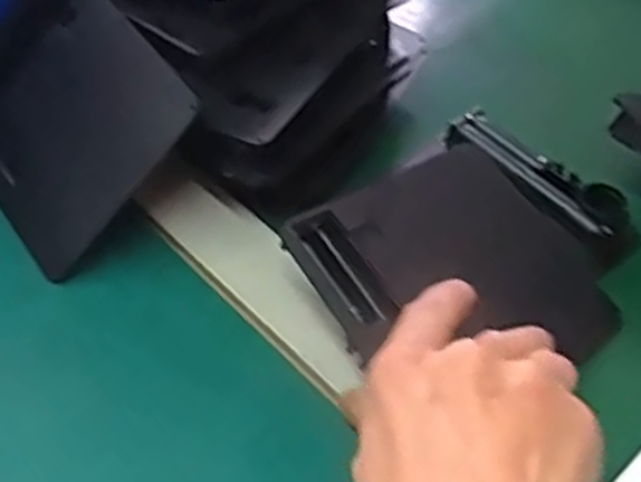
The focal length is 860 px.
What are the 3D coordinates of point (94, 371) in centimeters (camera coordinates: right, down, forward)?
(-10.0, 5.7, 38.3)

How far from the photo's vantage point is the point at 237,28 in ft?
1.304

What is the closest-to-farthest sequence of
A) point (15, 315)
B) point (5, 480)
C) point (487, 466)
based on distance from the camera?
point (487, 466) < point (5, 480) < point (15, 315)

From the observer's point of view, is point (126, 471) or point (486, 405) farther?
point (126, 471)

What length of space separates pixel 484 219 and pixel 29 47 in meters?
0.245

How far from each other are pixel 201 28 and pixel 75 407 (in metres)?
0.178

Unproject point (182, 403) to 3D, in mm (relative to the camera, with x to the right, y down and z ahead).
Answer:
(-60, 69, 376)

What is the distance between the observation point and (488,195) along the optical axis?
429mm

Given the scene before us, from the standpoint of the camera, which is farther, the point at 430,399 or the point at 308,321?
the point at 308,321

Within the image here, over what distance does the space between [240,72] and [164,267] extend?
99 mm

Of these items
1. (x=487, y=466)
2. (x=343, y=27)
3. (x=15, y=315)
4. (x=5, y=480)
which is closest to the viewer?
(x=487, y=466)

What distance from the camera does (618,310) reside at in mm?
418

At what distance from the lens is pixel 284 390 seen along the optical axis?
376 millimetres

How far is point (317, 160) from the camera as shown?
43.2cm

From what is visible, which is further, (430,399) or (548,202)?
(548,202)

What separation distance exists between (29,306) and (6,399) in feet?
0.142

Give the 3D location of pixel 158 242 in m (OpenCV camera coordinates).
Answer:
(-0.078, 0.000, 0.411)

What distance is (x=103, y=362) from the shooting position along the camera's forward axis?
386 millimetres

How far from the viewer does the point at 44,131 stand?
412mm

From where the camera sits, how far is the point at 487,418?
281mm

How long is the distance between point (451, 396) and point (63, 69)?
0.826 feet

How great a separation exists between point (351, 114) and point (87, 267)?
152 mm

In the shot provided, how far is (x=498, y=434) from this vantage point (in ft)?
0.910
